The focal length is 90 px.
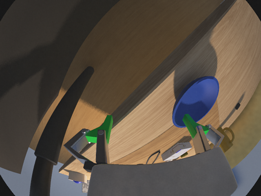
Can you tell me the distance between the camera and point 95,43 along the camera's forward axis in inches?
27.61

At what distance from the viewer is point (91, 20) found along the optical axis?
0.444 m

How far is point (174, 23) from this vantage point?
25.74 inches

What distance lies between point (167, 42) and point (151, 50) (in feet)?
0.647

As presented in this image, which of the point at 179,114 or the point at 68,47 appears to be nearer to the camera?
the point at 179,114

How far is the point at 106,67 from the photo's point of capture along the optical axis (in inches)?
33.46

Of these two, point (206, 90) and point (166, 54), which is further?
point (166, 54)

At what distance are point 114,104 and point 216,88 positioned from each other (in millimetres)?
1078

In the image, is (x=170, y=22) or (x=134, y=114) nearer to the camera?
(x=134, y=114)

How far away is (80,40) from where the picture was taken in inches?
22.21

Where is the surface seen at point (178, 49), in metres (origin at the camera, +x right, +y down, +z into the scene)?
(0.057, -0.058, 0.092)

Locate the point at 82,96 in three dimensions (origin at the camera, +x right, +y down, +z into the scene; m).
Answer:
(-0.548, -0.016, 0.991)

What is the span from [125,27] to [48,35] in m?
0.656

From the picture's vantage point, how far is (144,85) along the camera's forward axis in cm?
11.0

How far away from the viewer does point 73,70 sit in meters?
0.804

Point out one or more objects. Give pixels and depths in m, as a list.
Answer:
- box (175,150): 0.189 m
- bowl (195,100): 0.109 m
- mug (226,139): 0.189 m
- tray (77,177): 0.304 m

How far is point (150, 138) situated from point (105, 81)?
0.866 metres

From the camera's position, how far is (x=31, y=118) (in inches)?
14.02
